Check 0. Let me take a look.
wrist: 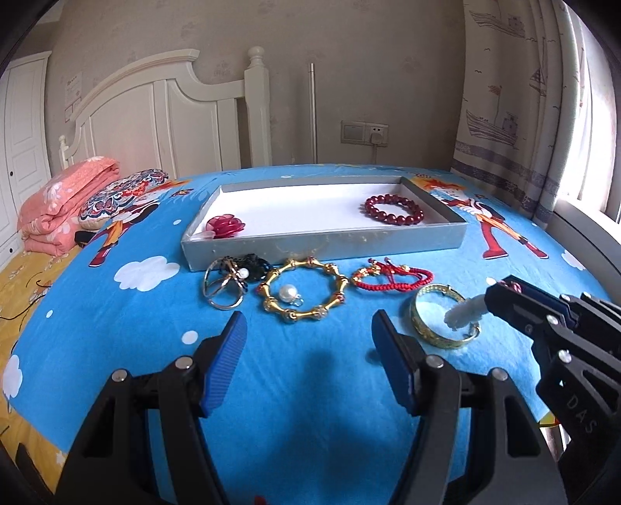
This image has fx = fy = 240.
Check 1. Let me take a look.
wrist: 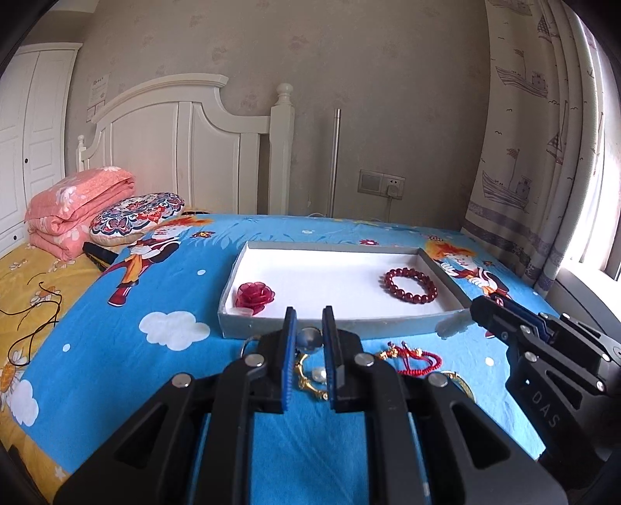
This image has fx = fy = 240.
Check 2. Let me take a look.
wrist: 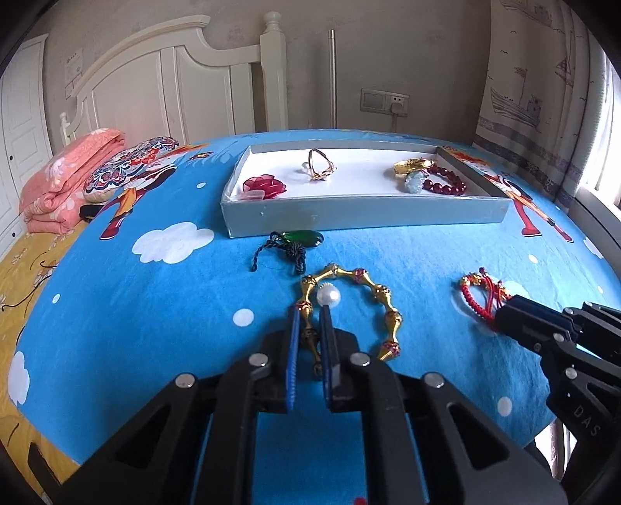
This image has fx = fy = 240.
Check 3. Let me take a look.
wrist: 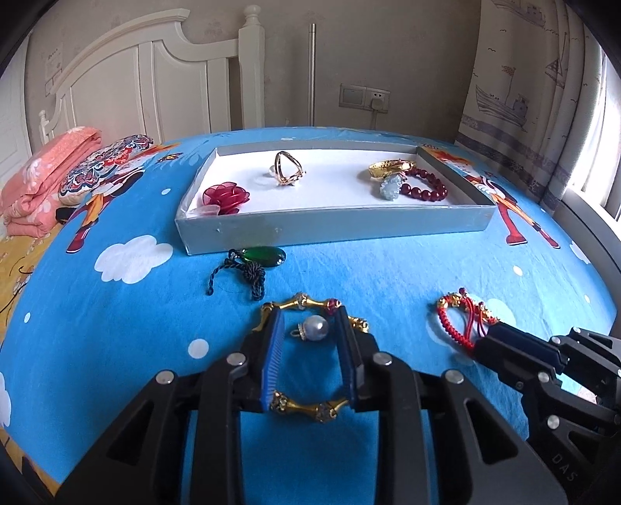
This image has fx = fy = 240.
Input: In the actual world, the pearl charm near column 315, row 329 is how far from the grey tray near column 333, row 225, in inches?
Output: About 3.2 inches.
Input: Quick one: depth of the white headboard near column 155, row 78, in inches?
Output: About 22.9 inches.
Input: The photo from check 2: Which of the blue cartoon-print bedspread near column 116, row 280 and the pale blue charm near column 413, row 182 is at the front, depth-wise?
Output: The blue cartoon-print bedspread.
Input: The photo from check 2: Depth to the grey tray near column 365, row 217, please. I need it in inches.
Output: About 7.5 inches.
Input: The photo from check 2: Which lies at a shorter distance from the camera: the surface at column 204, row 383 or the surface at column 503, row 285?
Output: The surface at column 204, row 383.
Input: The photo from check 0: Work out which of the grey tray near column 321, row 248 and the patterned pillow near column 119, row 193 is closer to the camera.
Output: The grey tray.
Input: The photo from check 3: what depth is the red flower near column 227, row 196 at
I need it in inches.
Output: About 7.5 inches.
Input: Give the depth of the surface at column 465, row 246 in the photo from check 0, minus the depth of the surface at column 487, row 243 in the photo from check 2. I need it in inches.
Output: 2.4 inches.
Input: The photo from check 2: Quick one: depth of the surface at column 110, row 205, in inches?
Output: About 10.5 inches.
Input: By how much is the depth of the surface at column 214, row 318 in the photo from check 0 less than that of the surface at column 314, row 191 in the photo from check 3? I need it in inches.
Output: 2.9 inches.
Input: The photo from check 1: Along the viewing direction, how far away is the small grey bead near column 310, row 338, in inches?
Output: About 4.9 inches.
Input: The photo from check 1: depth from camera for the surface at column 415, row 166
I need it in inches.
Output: About 31.6 inches.
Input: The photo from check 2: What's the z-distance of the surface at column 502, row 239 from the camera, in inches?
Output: About 7.4 inches.
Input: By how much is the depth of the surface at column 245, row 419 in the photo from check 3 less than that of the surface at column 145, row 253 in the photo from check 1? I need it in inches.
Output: 10.4 inches.
